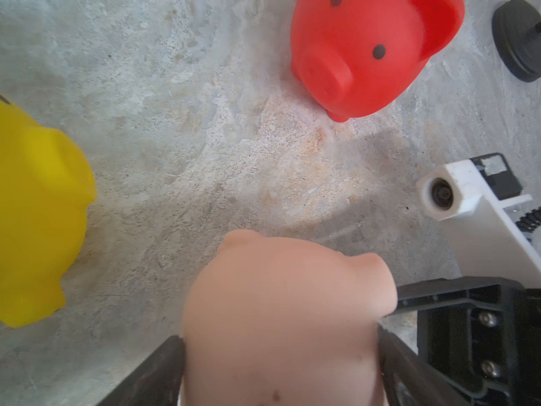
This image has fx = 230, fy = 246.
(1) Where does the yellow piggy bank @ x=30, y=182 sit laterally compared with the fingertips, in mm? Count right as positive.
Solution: -91
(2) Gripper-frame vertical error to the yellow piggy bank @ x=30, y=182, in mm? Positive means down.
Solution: -61
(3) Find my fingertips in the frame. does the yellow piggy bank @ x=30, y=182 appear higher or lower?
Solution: higher
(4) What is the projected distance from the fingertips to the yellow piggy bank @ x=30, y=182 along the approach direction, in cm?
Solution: 1.6
